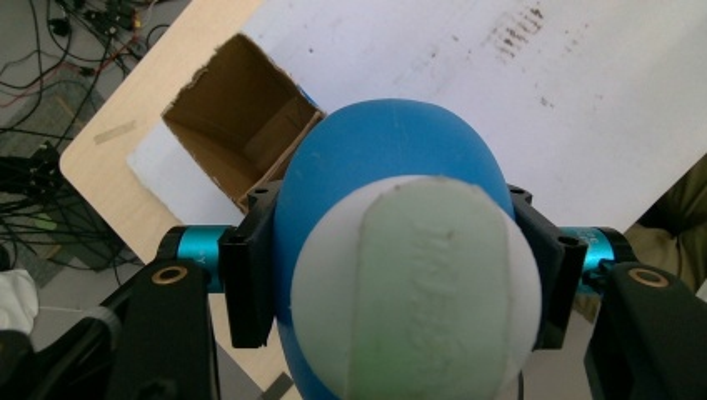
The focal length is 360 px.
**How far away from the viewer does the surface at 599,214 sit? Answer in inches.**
15.7

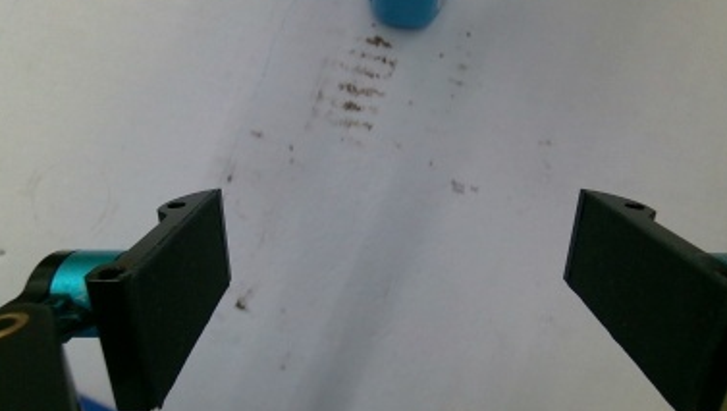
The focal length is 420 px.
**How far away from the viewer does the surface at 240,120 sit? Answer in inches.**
10.2

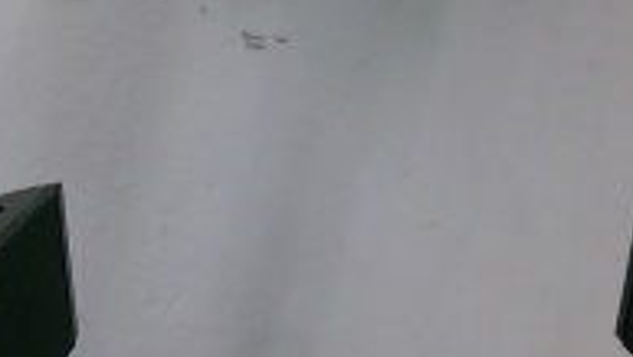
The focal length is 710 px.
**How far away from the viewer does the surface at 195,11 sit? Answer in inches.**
10.1

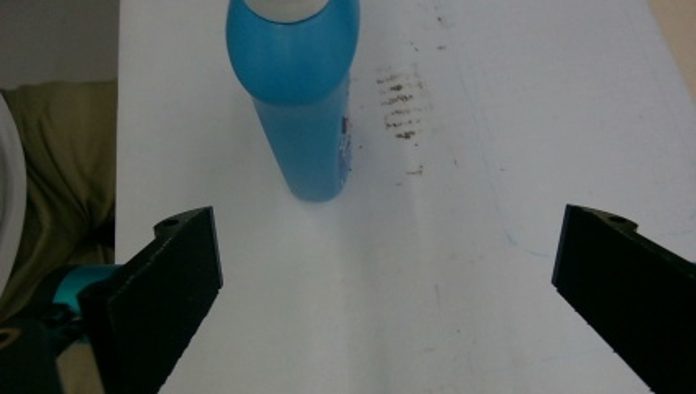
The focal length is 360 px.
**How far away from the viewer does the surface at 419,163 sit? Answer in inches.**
11.7

